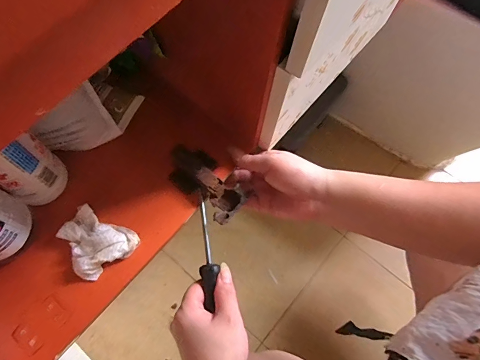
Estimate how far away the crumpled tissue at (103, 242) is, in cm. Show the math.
Endpoints: (127, 228), (81, 279)
Real size ≈ 7.4 cm
Size in the image = sqrt((127 - 81)^2 + (279 - 228)^2) = 69 px
Focal length ≈ 340 px
Depth = focal length * real size / size in the image = 340 * 7.4 / 69 = 36.5 cm
